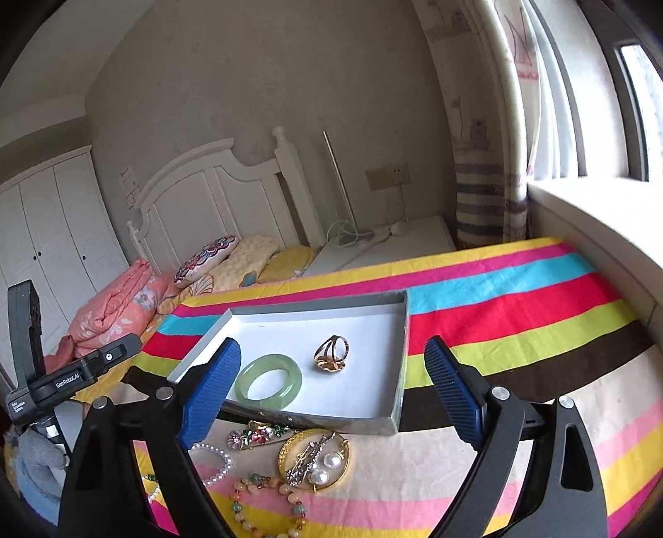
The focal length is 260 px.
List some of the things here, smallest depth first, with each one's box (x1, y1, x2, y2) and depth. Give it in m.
pearl earring: [308, 469, 329, 486]; 0.145 m
pearl earring: [323, 452, 344, 469]; 0.159 m
gold bangle: [278, 428, 350, 492]; 0.180 m
jeweled hair clip: [227, 420, 298, 450]; 0.196 m
shallow white box: [168, 293, 408, 435]; 0.214 m
green jade bangle: [235, 354, 302, 411]; 0.219 m
gold ring: [313, 335, 349, 372]; 0.261 m
patterned pillow: [174, 235, 238, 289]; 1.020 m
patterned pillow: [257, 246, 317, 284]; 1.043 m
white wooden headboard: [128, 126, 326, 272]; 1.214 m

